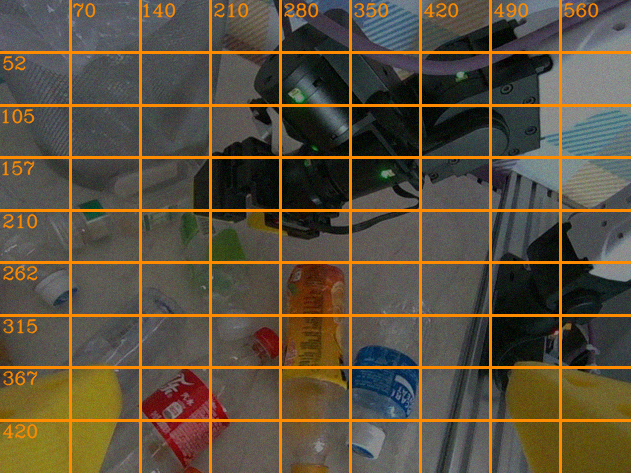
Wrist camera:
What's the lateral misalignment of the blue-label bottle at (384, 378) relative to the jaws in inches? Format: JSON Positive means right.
{"right_in": 2.6}
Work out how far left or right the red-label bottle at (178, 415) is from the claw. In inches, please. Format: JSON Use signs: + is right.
{"right_in": -3.9}
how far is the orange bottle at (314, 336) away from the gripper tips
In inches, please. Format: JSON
{"result_in": 10.5}
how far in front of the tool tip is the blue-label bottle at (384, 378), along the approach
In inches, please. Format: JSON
{"result_in": 7.3}
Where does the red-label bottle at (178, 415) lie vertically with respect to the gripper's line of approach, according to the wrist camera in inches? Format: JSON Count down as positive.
{"down_in": 6.9}
